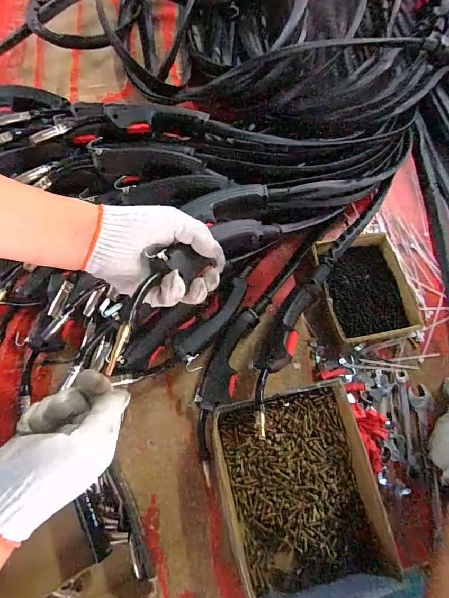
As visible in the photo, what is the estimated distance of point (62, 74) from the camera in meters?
0.730

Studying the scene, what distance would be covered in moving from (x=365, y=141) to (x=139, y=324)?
0.514 meters

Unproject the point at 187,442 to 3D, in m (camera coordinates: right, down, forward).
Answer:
(-0.054, 0.212, 0.531)

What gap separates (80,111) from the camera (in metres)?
0.604

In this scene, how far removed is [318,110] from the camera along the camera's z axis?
2.133 ft

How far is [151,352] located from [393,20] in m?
0.928

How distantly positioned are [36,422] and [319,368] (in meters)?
0.399

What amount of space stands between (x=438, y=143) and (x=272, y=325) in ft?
1.633

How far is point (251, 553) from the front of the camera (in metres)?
0.474

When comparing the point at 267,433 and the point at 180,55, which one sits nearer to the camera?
the point at 267,433

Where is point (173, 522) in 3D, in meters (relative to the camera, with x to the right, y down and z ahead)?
(-0.070, 0.305, 0.491)

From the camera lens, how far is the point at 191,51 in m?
0.754

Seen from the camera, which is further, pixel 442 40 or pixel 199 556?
pixel 442 40

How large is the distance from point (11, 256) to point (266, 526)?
452mm

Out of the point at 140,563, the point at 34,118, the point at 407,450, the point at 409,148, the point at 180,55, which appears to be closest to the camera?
the point at 140,563

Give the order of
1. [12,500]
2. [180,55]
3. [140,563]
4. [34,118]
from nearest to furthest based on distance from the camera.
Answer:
[12,500], [140,563], [34,118], [180,55]

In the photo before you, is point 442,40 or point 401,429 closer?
point 401,429

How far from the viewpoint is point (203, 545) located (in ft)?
1.591

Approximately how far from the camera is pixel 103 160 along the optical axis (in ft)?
1.745

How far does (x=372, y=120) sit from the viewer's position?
665 millimetres

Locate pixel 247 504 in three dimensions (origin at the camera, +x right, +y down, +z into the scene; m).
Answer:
(0.031, 0.278, 0.487)

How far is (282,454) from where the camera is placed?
50.5cm

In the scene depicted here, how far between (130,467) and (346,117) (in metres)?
0.684
